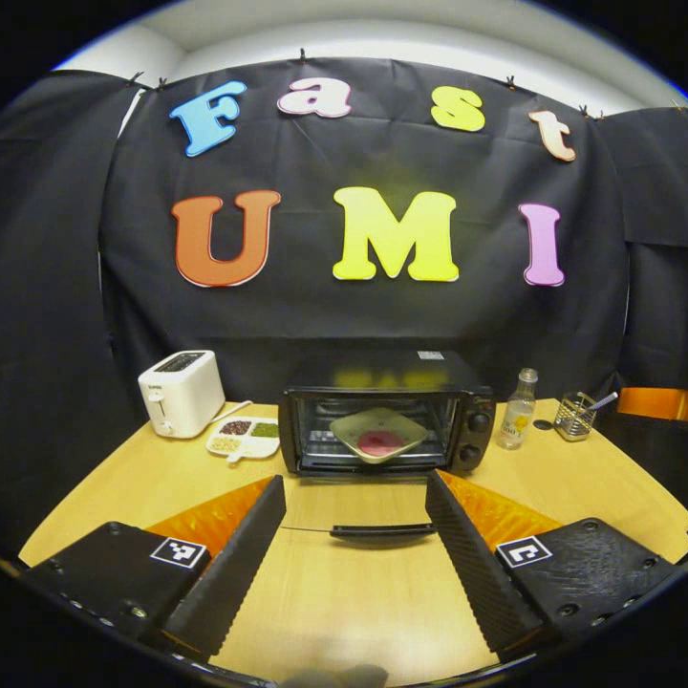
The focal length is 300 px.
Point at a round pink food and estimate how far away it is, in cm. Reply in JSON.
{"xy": [382, 442], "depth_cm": 48.2}
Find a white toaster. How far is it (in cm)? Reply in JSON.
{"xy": [178, 383], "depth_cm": 50.5}
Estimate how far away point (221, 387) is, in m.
0.696
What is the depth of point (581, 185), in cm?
63.1
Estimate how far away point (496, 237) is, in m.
0.743
